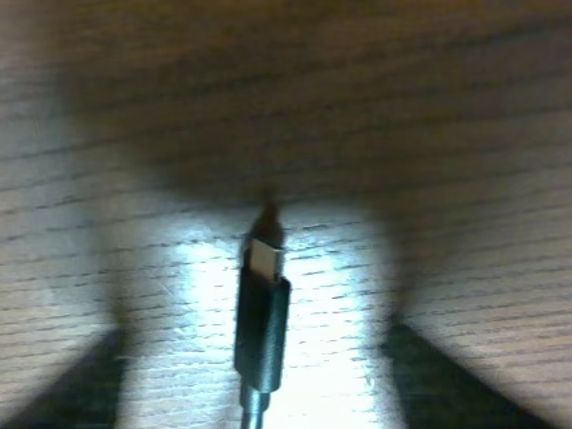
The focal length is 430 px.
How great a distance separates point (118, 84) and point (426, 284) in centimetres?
7.1

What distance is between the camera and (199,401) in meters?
0.106

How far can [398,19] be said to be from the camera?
6.6 centimetres

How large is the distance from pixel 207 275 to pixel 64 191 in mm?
32

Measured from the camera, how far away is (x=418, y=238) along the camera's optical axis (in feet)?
0.282

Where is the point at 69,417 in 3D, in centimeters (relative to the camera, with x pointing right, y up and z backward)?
(-3.7, -3.5, -7.1)

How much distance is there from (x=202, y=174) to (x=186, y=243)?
0.015 metres

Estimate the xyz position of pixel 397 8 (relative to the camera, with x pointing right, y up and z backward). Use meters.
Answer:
(0.017, 0.031, -0.066)

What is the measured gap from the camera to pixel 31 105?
0.224 feet

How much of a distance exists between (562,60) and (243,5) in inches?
2.00

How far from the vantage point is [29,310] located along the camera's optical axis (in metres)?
0.089

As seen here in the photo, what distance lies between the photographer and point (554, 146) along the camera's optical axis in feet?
0.257

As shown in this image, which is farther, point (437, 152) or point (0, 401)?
point (0, 401)

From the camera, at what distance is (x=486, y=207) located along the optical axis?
8.4 cm

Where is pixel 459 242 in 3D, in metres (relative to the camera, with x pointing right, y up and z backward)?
(0.033, -0.005, -0.087)

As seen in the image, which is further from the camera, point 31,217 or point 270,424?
point 270,424

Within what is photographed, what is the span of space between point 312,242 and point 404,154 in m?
0.023

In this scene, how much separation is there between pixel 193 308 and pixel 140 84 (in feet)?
0.157

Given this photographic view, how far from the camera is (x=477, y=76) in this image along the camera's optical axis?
2.82 inches

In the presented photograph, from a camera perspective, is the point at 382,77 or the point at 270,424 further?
the point at 270,424

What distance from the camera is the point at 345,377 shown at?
10.4cm
